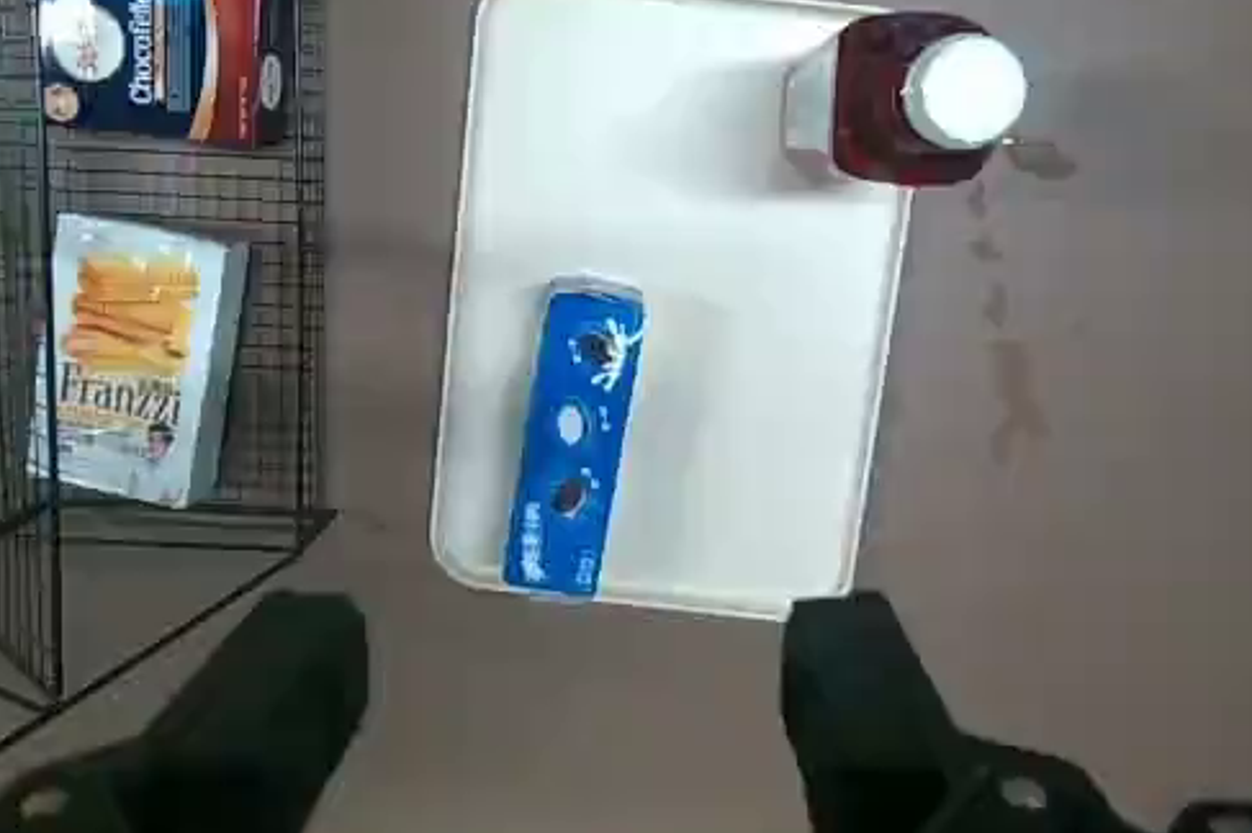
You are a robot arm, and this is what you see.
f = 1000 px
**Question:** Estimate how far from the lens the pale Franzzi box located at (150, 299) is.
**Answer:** approximately 560 millimeters

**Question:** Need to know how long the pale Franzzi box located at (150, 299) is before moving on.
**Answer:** approximately 157 millimeters

